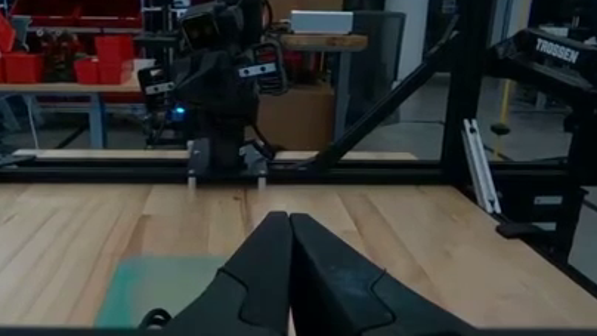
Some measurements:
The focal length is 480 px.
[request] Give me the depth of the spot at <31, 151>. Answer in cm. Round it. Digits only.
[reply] 84
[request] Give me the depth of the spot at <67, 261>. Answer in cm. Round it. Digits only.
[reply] 52
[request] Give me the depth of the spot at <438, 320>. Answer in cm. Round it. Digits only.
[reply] 6
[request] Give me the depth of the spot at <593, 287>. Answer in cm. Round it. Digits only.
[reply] 53
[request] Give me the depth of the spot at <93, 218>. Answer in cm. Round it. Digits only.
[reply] 62
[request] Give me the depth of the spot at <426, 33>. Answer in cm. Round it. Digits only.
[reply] 505
